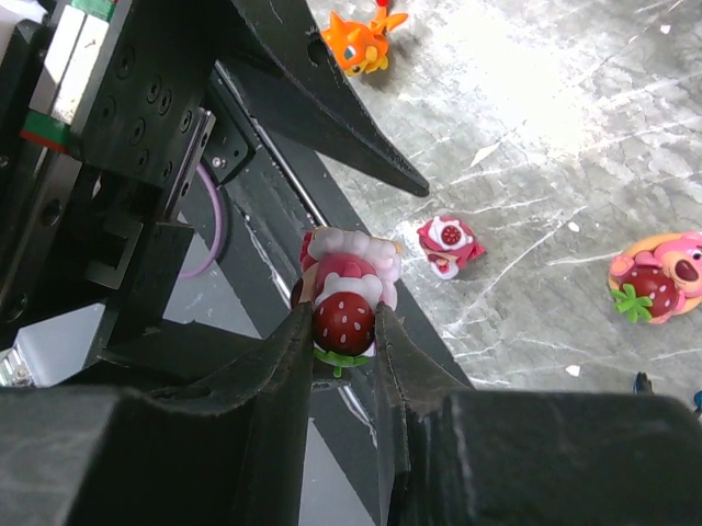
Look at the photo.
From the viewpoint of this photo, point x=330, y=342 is 5.2 inches away.
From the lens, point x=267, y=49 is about 4.1 inches away.
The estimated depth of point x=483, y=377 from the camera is 13.7 inches.
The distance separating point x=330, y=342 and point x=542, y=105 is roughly 10.9 inches.
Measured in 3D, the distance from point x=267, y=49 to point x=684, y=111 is 12.0 inches.
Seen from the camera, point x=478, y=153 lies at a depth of 13.4 inches.
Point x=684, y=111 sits 11.2 inches from the camera.
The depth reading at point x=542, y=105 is 12.6 inches.
